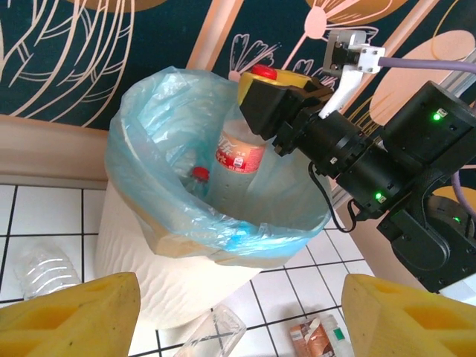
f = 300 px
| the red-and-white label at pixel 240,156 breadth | 5.7 cm. |
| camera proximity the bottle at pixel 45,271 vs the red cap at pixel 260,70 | The red cap. |
